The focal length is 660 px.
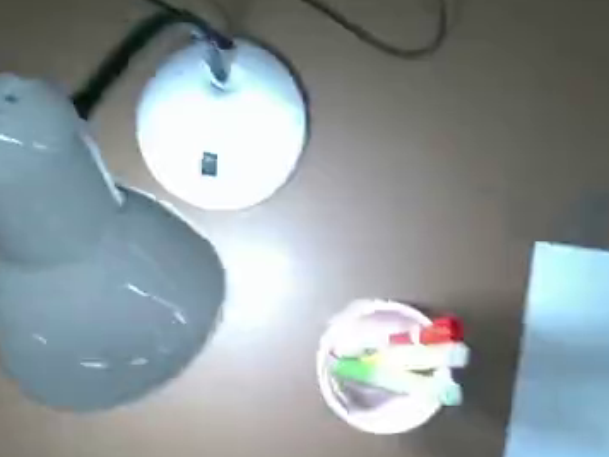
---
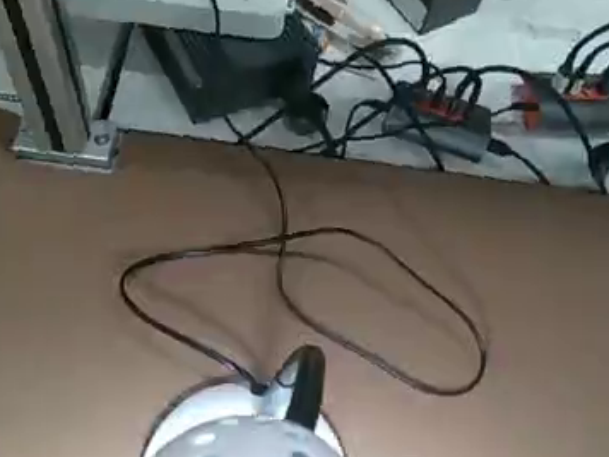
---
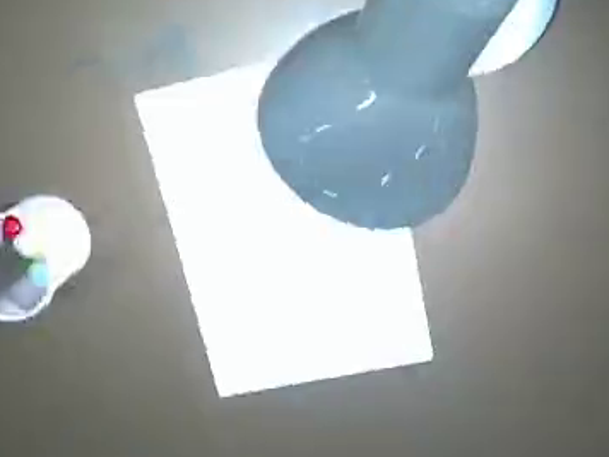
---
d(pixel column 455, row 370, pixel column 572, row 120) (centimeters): 25.0
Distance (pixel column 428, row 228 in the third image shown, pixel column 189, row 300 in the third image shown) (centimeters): 23.2
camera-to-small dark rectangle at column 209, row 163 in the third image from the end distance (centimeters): 52.1
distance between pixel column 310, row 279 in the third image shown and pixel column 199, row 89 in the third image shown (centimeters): 19.6
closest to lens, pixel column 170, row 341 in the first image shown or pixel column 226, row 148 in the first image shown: pixel column 170, row 341 in the first image shown
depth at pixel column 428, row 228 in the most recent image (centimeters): 60.0
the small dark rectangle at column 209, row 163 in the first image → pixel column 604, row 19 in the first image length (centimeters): 34.0
